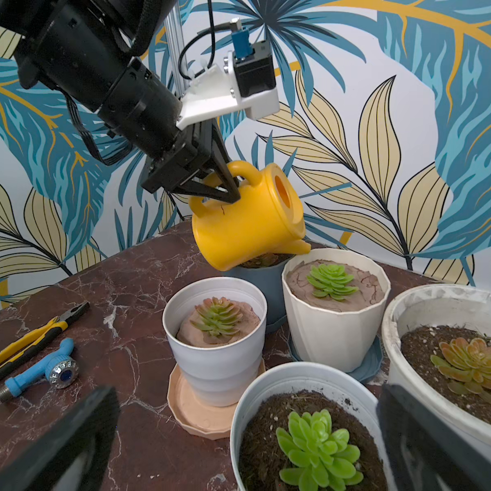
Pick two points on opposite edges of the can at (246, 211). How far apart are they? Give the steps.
Real size ≈ 14.2 cm
Edge pixels: (191, 224), (300, 200)
Size in the image = √((300 - 191)² + (224 - 200)²) = 112 px
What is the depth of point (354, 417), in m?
0.255
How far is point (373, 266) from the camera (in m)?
0.386
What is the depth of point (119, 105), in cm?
22.0
